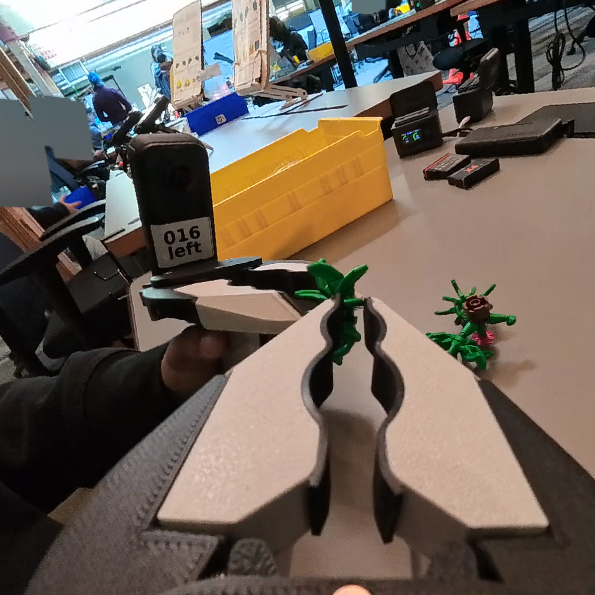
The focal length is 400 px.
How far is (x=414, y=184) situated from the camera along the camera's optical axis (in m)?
0.568

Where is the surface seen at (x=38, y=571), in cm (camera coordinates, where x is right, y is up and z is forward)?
(-3.6, -4.0, 6.1)

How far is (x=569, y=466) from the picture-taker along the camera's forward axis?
6.4 cm

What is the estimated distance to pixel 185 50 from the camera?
2.419 metres

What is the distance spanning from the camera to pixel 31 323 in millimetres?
1142

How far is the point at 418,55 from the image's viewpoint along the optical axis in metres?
3.274

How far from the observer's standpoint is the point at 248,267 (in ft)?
0.858

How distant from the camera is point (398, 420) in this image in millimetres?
78

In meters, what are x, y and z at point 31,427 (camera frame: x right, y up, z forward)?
(-0.190, -0.099, 0.321)

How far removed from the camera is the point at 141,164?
0.260 metres

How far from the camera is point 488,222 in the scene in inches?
15.75

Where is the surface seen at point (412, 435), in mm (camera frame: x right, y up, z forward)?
(24, -28, 74)
